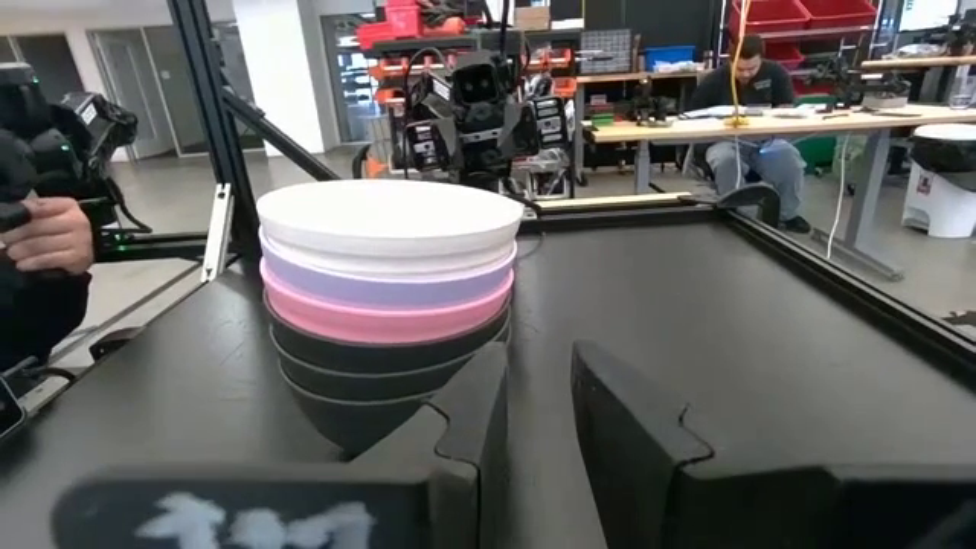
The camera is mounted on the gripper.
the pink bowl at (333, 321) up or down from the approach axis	down
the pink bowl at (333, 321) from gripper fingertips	16.1 cm
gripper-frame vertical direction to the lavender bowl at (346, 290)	down
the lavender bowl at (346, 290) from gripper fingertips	14.8 cm
